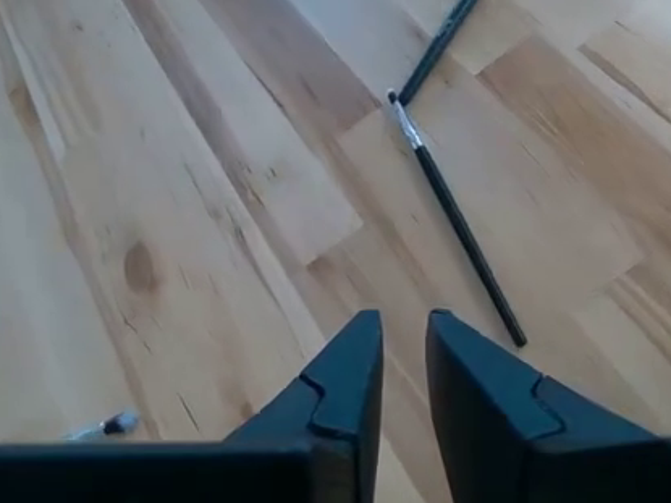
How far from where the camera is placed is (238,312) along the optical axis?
0.253 meters

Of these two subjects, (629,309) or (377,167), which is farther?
(377,167)

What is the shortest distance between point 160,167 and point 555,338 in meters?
0.226

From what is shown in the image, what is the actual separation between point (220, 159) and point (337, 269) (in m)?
0.098

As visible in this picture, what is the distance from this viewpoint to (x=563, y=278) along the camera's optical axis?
0.210 m

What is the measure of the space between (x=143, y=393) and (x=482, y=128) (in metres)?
0.204

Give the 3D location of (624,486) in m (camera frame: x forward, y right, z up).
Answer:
(0.041, 0.023, -0.019)

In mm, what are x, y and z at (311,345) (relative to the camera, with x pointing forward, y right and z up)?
(236, -10, -41)

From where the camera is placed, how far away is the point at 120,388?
0.260 meters

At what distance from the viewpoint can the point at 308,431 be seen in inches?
2.39

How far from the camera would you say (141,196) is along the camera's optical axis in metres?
0.300

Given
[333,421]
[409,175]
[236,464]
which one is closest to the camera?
[236,464]

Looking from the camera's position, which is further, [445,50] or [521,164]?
[445,50]

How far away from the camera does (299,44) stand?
303 mm

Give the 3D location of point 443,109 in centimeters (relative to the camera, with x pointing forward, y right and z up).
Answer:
(25.6, 5.4, 7.0)

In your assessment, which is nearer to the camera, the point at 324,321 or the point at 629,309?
the point at 629,309

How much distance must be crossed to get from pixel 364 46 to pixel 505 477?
0.863ft

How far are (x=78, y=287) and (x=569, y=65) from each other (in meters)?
0.276

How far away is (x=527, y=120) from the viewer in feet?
0.785

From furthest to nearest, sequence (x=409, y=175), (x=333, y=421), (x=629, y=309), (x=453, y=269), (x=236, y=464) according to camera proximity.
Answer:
(x=409, y=175)
(x=453, y=269)
(x=629, y=309)
(x=333, y=421)
(x=236, y=464)

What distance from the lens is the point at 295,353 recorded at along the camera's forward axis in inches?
9.32

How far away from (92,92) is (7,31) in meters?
0.124

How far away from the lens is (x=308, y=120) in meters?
0.281
